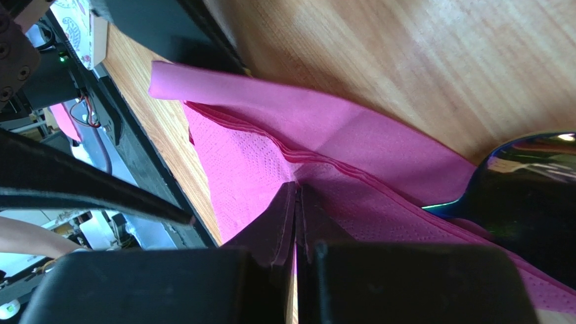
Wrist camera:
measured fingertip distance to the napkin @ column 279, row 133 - 1 inch
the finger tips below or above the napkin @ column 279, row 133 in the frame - below
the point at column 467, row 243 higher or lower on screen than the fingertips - lower
